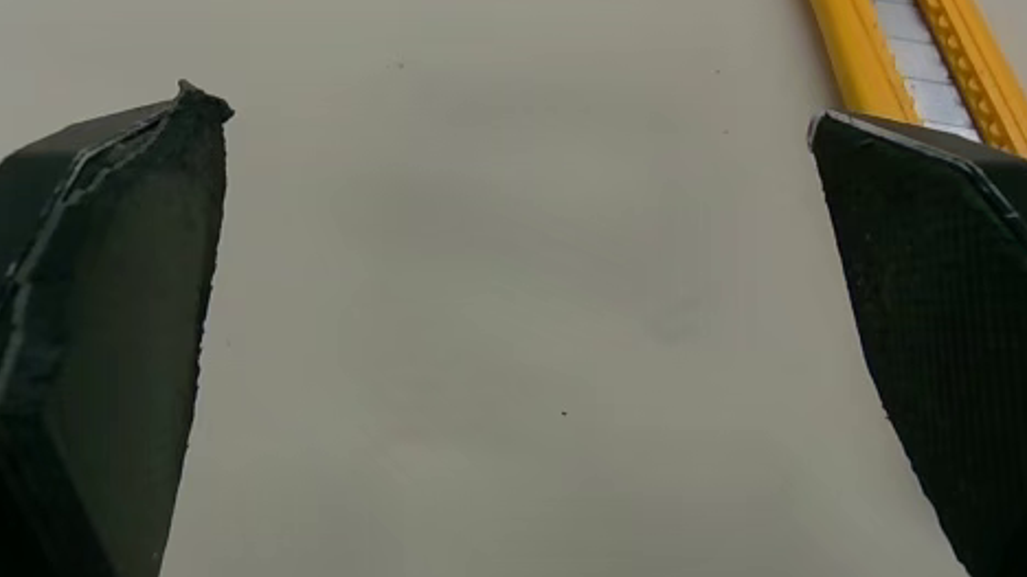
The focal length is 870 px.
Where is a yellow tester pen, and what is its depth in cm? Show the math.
Location: (913, 53)
Edge pixels: (837, 81), (976, 5)
Size in pixels = √((976 − 837)² + (81 − 5)²) = 158 px
Actual size ≈ 3.3 cm
Depth = focal length × actual size / size in pixels = 870 × 3.3 / 158 = 18.2 cm
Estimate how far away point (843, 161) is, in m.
0.094
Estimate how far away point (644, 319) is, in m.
0.149
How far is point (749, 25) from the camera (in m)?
0.196
